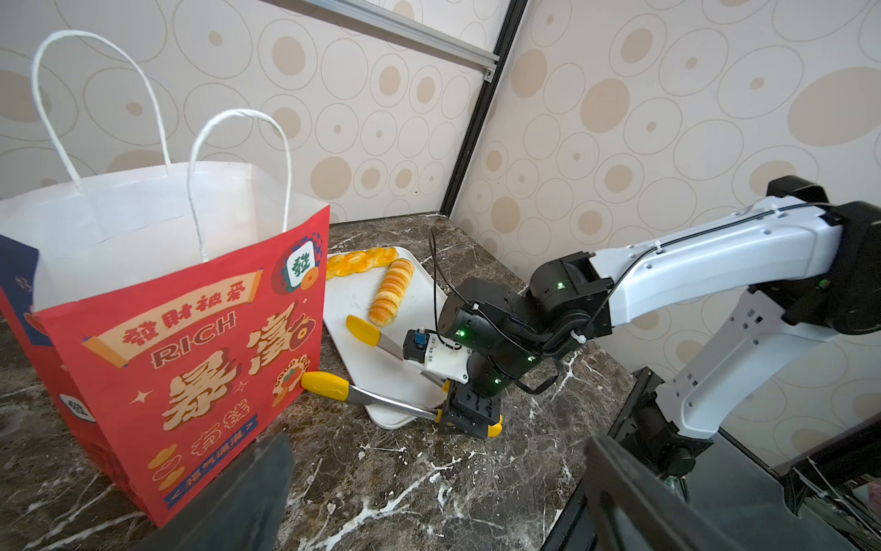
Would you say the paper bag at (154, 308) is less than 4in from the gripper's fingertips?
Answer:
no
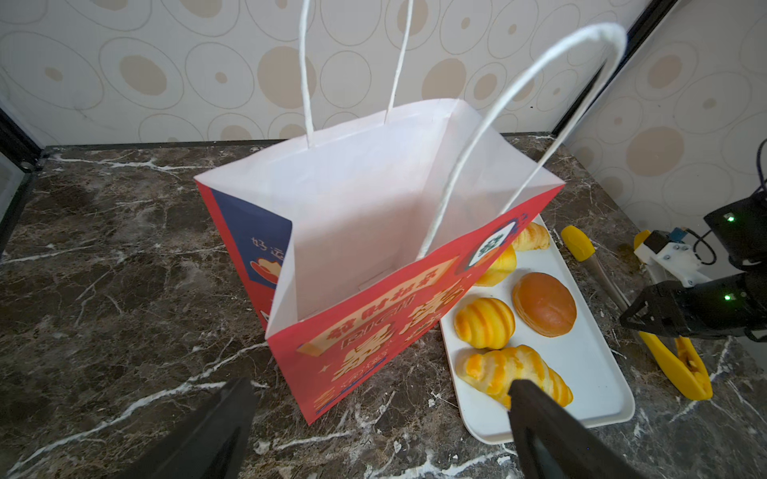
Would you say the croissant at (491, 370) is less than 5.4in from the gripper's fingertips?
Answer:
no
